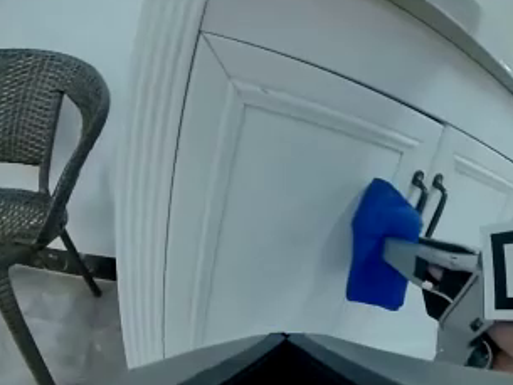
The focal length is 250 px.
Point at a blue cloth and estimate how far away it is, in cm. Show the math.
Location: (386, 216)
Endpoints: (368, 303), (395, 190)
Size in the image = sqrt((395 - 368)**2 + (303 - 190)**2) = 116 px
Physical size ~ 13.5 cm
Depth = focal length * physical size / size in the image = 250 * 13.5 / 116 = 29.1 cm
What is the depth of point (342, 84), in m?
0.23
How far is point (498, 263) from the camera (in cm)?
14.2
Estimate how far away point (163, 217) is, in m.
0.23
